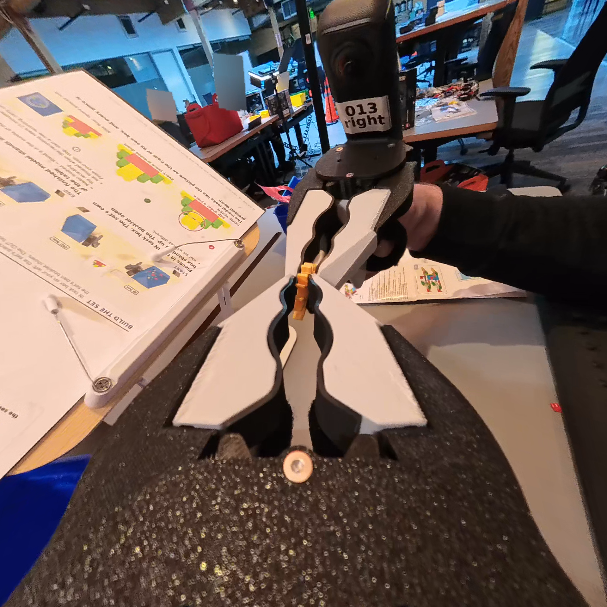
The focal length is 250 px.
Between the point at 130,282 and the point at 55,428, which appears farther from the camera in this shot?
the point at 130,282

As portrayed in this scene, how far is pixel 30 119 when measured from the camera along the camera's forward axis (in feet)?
0.88

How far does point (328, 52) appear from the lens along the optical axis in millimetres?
158

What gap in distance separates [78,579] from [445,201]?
13.08 inches

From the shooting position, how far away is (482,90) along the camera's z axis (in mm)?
1668

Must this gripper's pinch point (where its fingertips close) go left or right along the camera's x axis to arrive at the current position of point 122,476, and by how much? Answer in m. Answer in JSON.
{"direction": "left", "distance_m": 0.038}

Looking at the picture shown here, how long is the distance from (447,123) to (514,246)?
5.049 feet

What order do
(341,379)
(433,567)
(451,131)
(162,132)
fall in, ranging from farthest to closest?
(451,131)
(162,132)
(341,379)
(433,567)

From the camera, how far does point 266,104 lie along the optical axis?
2689 millimetres

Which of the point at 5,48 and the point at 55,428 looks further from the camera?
the point at 5,48

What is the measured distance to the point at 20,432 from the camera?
17.6 cm

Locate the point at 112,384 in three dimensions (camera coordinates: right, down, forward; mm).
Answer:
(-146, 62, 195)

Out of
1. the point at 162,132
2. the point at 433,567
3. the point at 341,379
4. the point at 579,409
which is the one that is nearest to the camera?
the point at 433,567

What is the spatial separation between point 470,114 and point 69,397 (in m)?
1.95

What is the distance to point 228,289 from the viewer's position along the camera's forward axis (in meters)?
0.34

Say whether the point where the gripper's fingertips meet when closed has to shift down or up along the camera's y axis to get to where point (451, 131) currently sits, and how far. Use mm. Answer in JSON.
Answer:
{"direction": "up", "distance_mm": 864}

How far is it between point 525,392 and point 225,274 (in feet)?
1.16

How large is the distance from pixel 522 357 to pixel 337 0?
0.37 metres

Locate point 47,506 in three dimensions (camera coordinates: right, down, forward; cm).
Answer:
(-27.5, 21.8, 27.4)

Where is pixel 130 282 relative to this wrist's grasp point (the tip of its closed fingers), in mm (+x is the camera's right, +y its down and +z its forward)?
(-170, -5, 98)

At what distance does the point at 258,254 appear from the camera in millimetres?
636

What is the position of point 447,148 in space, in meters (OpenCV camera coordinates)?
(1.549, -1.672, 2.745)

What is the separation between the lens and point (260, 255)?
2.066 ft

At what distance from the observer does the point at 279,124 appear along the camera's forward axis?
282.5 cm

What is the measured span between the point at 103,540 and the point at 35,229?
30.1cm

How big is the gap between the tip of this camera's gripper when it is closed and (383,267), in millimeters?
86

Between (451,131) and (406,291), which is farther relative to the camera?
(451,131)
